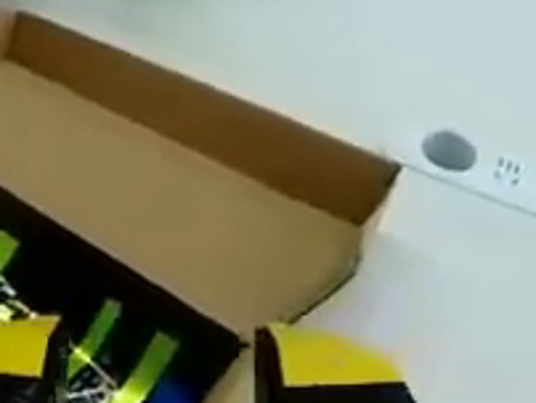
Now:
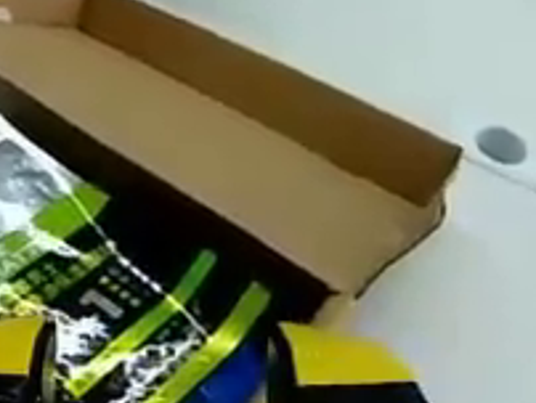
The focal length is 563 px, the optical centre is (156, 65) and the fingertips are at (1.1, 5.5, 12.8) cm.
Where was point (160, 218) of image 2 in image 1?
[64, 268]
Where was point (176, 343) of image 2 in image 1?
[85, 395]
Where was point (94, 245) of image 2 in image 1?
[1, 299]
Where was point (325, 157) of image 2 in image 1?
[260, 181]
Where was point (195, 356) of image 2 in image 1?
out of view
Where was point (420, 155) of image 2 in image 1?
[354, 175]
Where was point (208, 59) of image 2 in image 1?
[137, 86]
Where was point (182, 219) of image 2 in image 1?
[86, 268]
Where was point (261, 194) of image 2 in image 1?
[183, 230]
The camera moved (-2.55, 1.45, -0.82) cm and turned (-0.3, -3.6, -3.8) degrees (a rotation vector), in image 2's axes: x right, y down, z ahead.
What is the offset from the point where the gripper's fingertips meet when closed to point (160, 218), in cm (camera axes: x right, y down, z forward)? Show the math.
In image 1: (64, 268)
Lens distortion: significant, but it mostly cancels in the depth
With the camera's turn undone = (64, 268) rotated by (0.3, 3.6, 3.8) degrees = (87, 258)
Parallax in x = 87 − 160 = -73 px
Pixels from centre = 87 − 156 = -69 px
Depth = (focal length × move right − pixels from centre × move ahead) / parallax = (563 × (-2.55) − (-69) × (-0.82)) / (-73) = (-1435.65 − 56.58) / (-73) = -1492.23 / (-73) = 20.4 cm
Right of the camera ≈ 0.1 cm
Down from the camera ≈ 5.8 cm
From the fingertips = (right, down, depth) − fingertips = (0.1, 5.8, 20.4) − (1.1, 5.5, 12.8) = (-1.0, 0.3, 7.6) cm
Between the fingers? no
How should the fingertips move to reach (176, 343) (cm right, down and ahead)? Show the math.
In image 1: (85, 395)
Lens distortion: too large to triangulate
Depth ≈ 16.8 cm
Right of the camera ≈ 0.6 cm
Down from the camera ≈ 9.1 cm
From the fingertips = (right, down, depth) − fingertips = (0.6, 9.1, 16.8) − (1.1, 5.5, 12.8) = (-0.5, 3.6, 4.0) cm
Between the fingers? no
